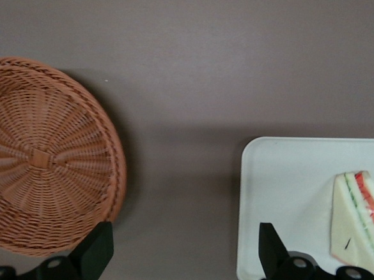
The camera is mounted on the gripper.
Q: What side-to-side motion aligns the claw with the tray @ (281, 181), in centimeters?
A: 13.2 cm to the right, roughly.
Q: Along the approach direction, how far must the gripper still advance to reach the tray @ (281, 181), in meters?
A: 0.223 m from the fingertips.
